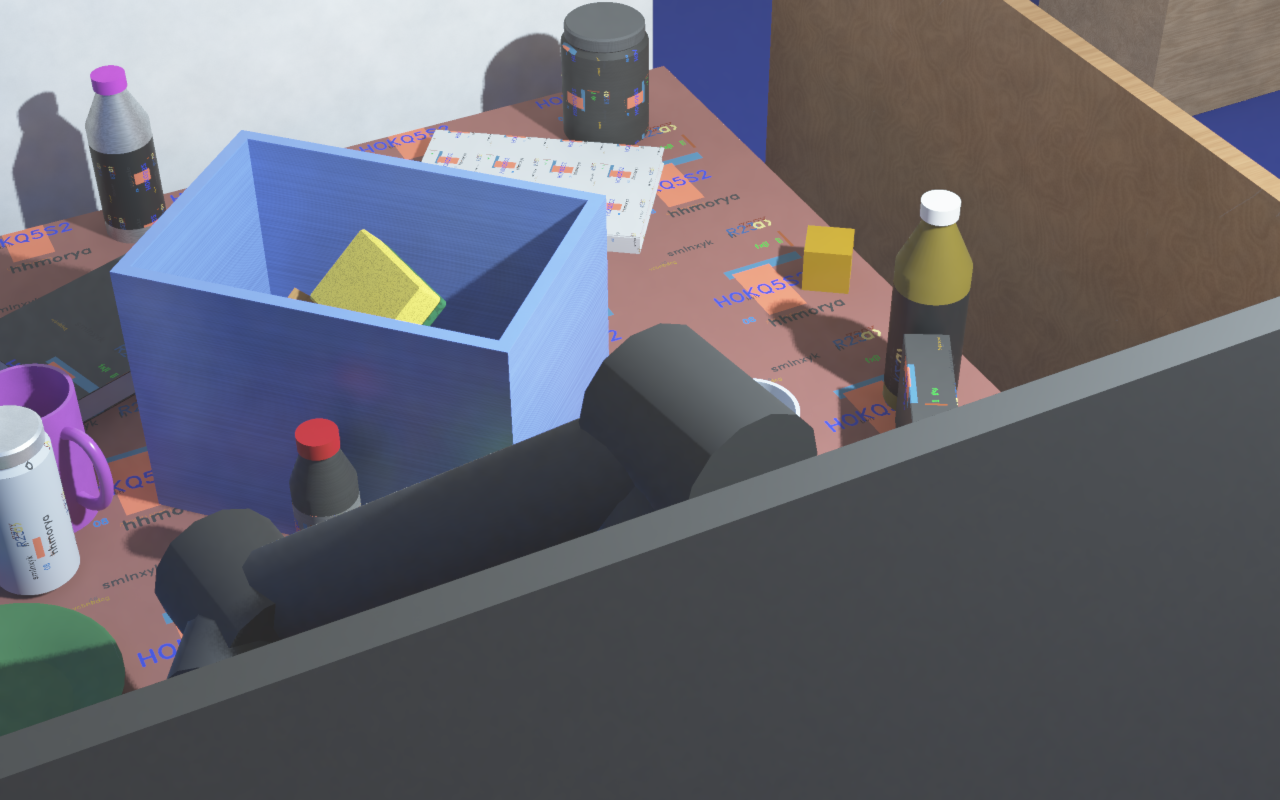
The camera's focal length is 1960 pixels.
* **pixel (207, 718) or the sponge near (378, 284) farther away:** the sponge near (378, 284)
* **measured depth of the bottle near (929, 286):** 1.51m
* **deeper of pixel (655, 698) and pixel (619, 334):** pixel (619, 334)
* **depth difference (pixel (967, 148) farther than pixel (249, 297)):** 0.46m
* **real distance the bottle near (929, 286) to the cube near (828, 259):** 0.21m
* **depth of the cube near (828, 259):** 1.71m
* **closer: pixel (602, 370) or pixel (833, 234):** pixel (602, 370)
